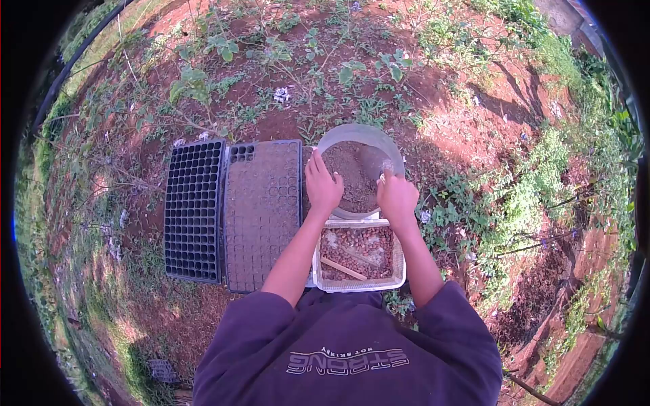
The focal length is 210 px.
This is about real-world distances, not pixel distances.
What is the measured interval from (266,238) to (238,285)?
19.7cm

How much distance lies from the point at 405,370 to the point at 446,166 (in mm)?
1702

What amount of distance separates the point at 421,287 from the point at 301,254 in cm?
25.0

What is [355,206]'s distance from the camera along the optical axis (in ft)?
1.937

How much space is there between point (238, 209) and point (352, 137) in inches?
17.19

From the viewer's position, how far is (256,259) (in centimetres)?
63.0

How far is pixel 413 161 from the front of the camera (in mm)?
1546

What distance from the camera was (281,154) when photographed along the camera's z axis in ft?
2.245

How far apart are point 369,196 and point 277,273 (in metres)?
0.367

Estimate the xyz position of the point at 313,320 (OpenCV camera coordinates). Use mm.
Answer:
(-32, 197, 313)

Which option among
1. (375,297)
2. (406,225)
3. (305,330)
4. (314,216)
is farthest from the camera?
(375,297)

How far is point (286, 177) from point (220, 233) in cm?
32.3

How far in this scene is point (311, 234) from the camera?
1.377ft

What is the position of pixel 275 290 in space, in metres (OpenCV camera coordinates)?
(-0.101, 0.150, 0.332)

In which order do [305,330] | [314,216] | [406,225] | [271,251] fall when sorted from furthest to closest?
1. [271,251]
2. [314,216]
3. [406,225]
4. [305,330]

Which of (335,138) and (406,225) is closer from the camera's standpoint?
(406,225)

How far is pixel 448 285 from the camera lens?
1.142ft

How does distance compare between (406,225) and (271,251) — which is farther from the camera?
(271,251)

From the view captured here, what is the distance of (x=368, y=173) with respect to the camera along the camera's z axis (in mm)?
607

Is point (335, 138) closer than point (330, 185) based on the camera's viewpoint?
No

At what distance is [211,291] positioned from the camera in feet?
4.423

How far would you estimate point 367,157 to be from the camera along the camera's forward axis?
0.595 metres

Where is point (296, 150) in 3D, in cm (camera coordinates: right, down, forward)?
(-12.3, -18.4, 68.7)
